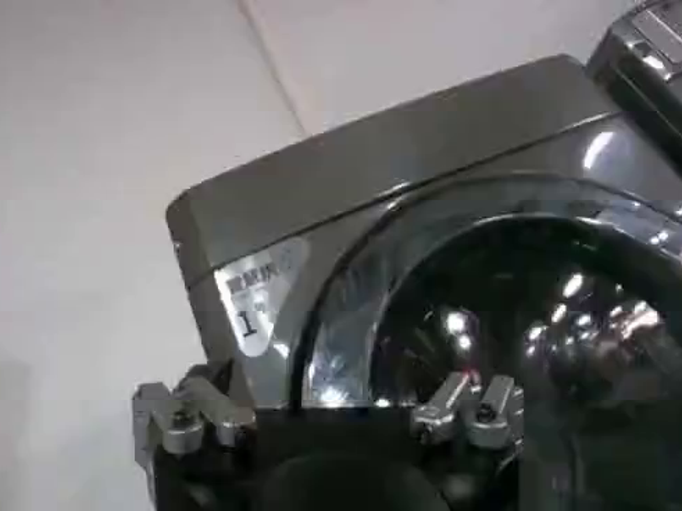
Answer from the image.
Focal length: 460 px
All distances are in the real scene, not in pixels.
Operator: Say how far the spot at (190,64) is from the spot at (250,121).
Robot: 39 centimeters
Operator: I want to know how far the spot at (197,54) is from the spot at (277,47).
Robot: 31 centimeters
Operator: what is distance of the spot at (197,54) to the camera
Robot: 177 centimeters
